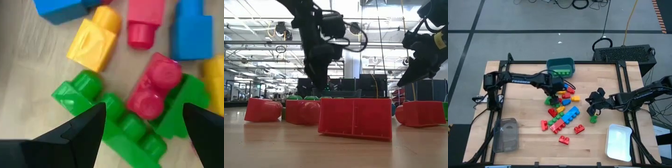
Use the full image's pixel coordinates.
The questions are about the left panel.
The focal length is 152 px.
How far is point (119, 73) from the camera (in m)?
0.164
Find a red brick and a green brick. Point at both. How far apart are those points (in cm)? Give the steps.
Red brick: at (152, 91), depth ≈ 13.3 cm
Green brick: at (119, 118), depth ≈ 14.7 cm
Offset in the image plane ≈ 4.1 cm
Depth offset = 14.7 − 13.3 = 1.4 cm
Total distance = √(offset in the image plane² + depth offset²) = √(4.1² + 1.4²) = 4.3 cm
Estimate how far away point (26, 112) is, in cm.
16.3
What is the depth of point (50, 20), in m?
0.141
